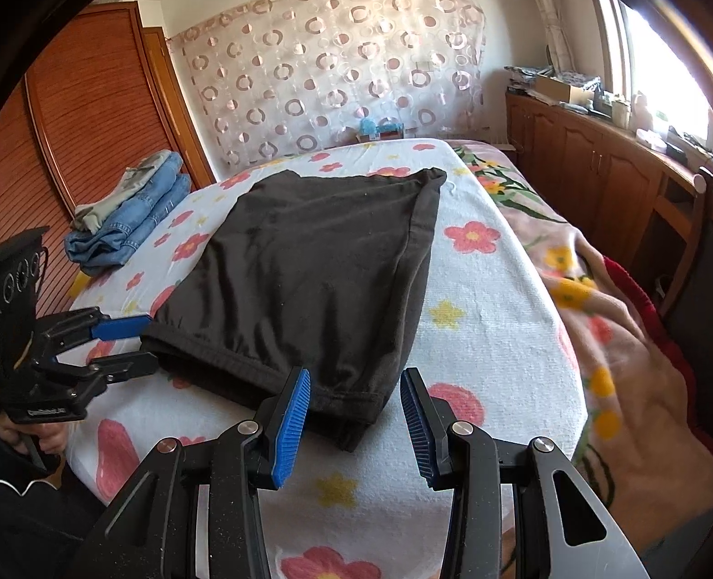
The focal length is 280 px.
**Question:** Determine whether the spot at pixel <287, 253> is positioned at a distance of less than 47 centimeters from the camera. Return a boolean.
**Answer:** True

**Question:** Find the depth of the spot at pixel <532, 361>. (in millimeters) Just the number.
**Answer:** 121

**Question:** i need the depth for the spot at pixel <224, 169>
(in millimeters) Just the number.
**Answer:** 2119

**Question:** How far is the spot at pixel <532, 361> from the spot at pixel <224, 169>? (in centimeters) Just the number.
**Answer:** 256.1

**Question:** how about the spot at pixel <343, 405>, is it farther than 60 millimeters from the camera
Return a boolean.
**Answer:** True

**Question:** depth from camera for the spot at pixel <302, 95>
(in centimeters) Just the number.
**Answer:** 169.7

